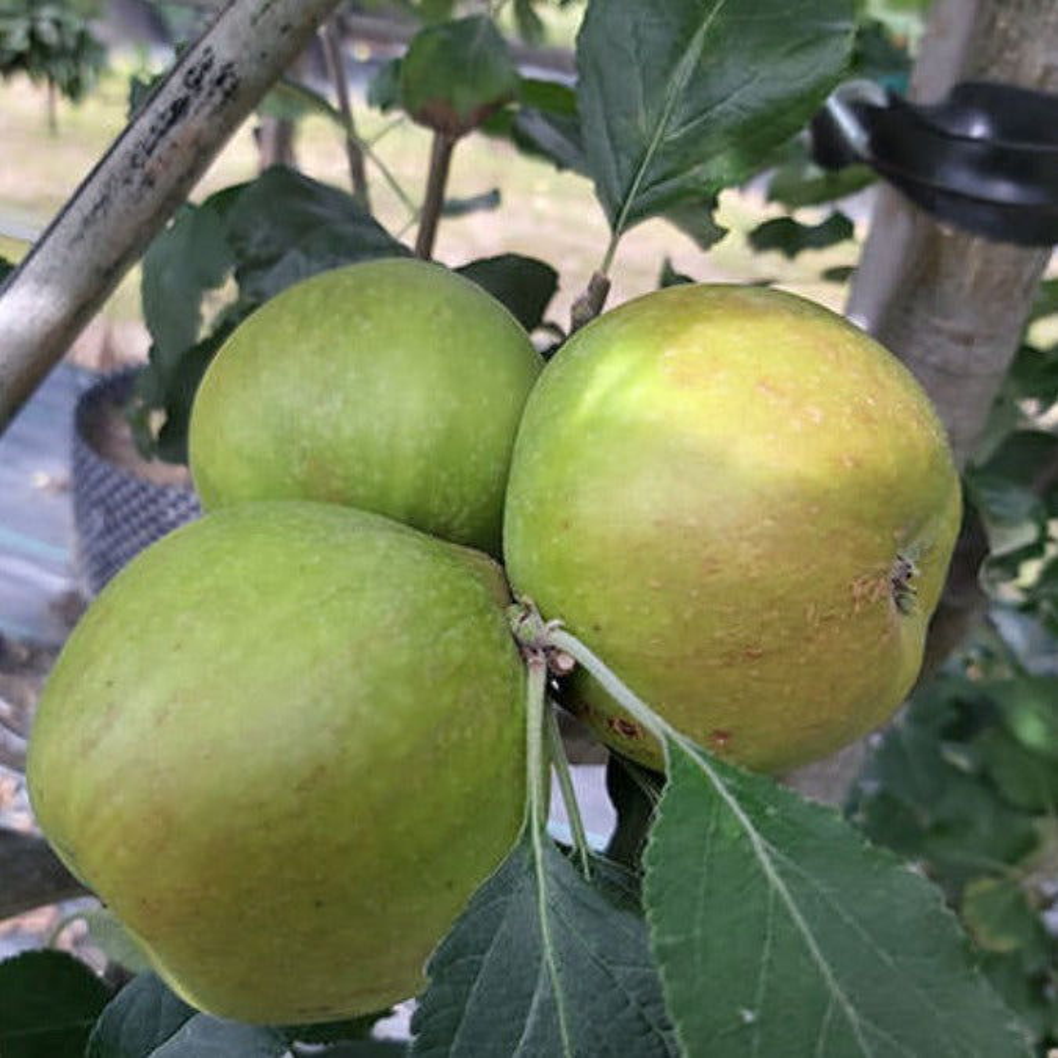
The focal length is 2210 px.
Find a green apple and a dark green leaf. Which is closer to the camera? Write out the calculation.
Green apple: at (287, 756), depth ≈ 34.4 cm
Dark green leaf: at (298, 232), depth ≈ 53.2 cm
Comparison: 34.4 < 53.2
Answer: green apple
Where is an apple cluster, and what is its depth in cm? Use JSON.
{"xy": [398, 579], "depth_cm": 36.2}
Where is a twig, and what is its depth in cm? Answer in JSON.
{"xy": [345, 110], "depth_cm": 70.6}
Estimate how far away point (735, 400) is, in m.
0.358
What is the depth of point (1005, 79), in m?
0.498
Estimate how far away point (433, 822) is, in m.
0.353
